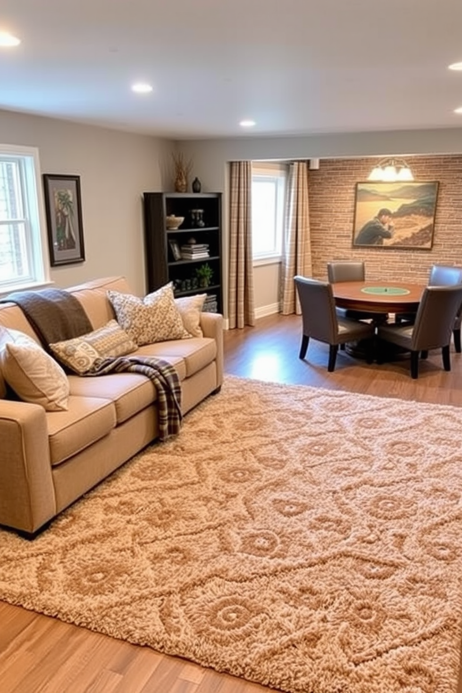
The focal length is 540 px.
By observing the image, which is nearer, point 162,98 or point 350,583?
point 350,583

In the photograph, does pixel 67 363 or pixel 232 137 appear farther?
pixel 232 137

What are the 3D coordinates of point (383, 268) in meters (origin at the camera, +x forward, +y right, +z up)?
(7.79, 2.20, 1.13)

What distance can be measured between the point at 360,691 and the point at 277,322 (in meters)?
5.76

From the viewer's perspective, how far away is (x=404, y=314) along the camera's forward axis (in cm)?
536

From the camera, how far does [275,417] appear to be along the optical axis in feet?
12.9

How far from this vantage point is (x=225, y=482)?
9.87 ft

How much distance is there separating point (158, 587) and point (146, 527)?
17.5 inches

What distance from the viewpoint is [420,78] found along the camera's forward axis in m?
3.12

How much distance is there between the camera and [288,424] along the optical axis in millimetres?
3803

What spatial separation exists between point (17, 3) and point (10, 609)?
226 cm

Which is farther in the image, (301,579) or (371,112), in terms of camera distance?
(371,112)

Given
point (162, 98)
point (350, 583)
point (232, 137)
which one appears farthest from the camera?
point (232, 137)

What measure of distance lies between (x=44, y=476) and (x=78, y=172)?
11.2 ft

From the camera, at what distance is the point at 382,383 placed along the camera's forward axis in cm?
475

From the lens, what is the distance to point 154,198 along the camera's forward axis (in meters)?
5.82

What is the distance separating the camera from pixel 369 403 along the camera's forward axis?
421 cm

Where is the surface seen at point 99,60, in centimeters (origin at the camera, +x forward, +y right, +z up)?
(271, -66, 144)

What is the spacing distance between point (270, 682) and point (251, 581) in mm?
473

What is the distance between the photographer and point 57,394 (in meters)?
2.77

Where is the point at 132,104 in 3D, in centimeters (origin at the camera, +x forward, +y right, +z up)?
(393, -72, 177)

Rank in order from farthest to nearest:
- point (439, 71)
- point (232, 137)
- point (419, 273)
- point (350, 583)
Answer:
point (419, 273) → point (232, 137) → point (439, 71) → point (350, 583)

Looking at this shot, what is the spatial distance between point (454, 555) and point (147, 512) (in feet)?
4.74
